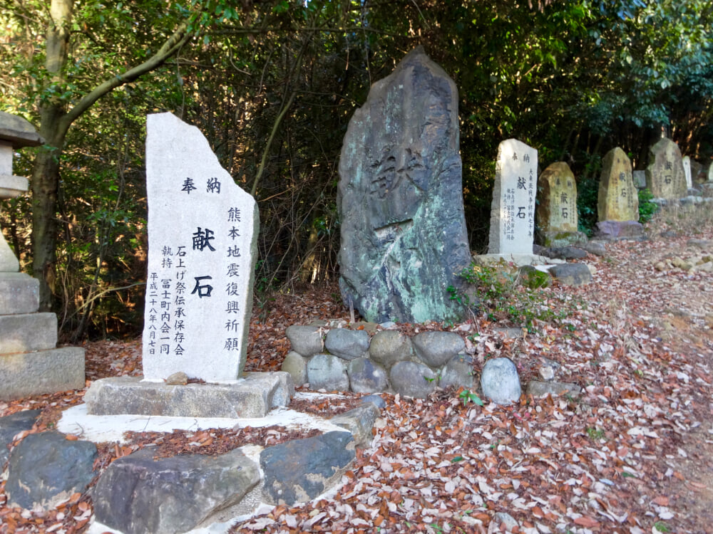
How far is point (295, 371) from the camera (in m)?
5.137
